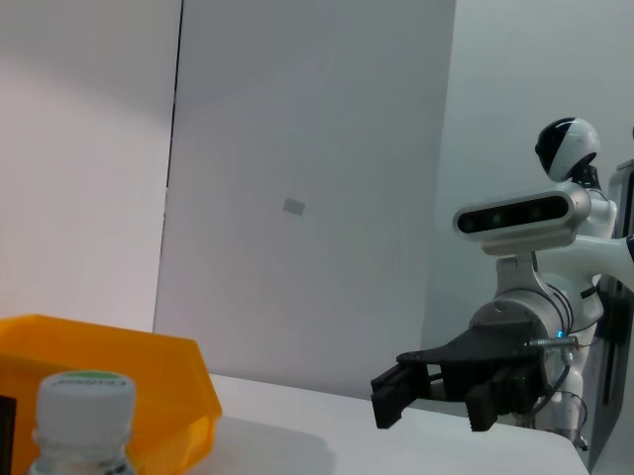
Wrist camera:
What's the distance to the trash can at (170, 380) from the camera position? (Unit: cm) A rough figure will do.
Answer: Somewhere near 55 cm.
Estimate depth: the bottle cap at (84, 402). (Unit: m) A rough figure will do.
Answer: 0.20 m from the camera.
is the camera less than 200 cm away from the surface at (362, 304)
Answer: yes
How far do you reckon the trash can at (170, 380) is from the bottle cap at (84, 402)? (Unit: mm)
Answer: Best guess: 363 mm.
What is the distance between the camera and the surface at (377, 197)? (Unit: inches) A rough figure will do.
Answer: Maybe 34 in.
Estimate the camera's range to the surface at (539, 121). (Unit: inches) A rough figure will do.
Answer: That's 95 in.
